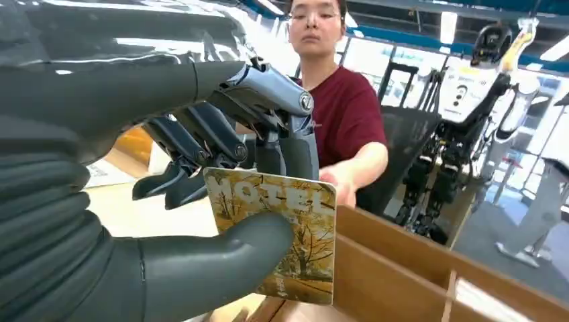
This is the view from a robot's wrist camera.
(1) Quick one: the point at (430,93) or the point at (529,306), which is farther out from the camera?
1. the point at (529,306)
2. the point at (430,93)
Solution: 2
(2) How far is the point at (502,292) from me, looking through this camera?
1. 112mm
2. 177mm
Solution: 2
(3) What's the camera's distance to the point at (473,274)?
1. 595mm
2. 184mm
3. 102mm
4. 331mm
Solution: 2
